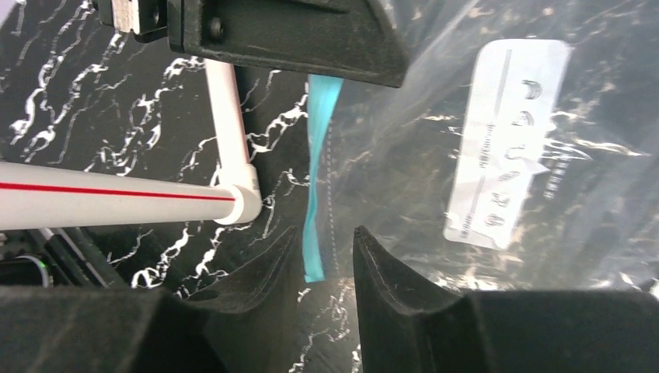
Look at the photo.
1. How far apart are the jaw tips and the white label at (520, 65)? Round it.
23 cm
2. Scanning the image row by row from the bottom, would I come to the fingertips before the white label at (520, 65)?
yes
